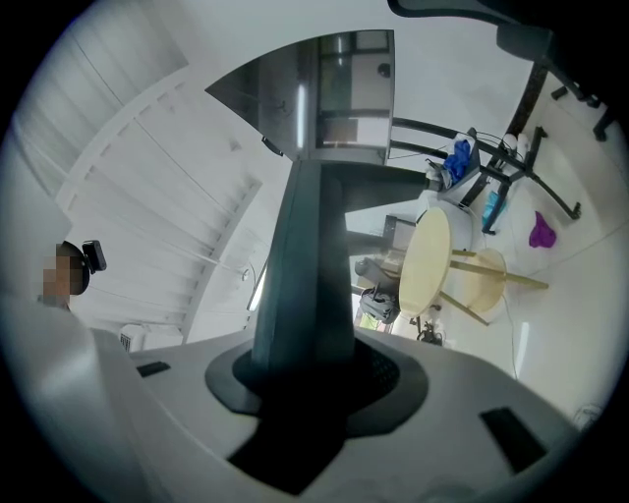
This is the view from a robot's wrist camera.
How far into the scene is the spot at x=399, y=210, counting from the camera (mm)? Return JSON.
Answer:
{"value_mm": 1564}
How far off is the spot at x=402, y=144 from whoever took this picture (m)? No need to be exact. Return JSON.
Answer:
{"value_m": 0.69}
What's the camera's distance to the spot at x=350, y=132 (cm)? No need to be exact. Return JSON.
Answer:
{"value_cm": 59}
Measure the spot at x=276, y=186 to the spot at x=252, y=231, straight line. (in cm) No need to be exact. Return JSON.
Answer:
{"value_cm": 84}
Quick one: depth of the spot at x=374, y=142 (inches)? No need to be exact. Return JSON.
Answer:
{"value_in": 25}
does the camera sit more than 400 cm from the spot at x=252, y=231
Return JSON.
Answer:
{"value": false}
